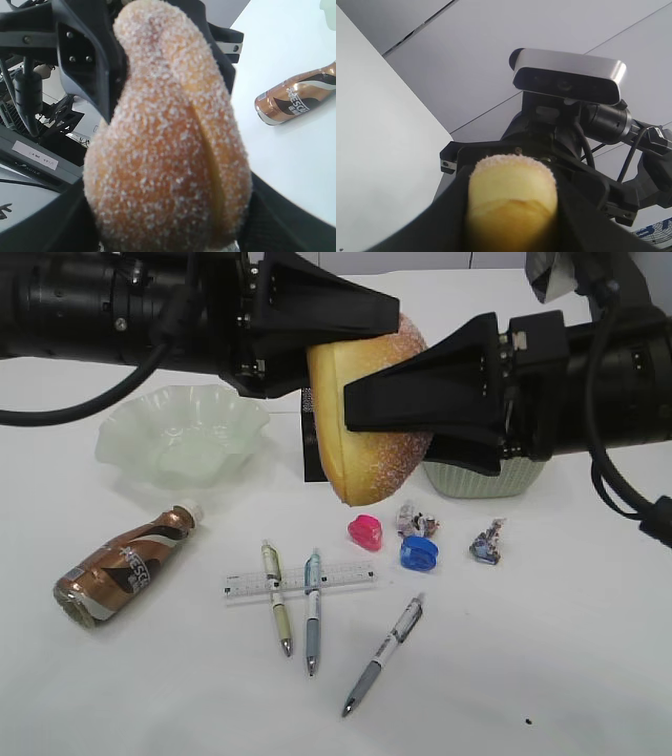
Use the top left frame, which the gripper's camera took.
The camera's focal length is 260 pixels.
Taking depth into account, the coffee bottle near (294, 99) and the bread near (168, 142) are 38 centimetres apart.
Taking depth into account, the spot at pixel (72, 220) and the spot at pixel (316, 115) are 42 centimetres apart.
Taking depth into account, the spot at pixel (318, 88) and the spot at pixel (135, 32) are 37 centimetres apart.
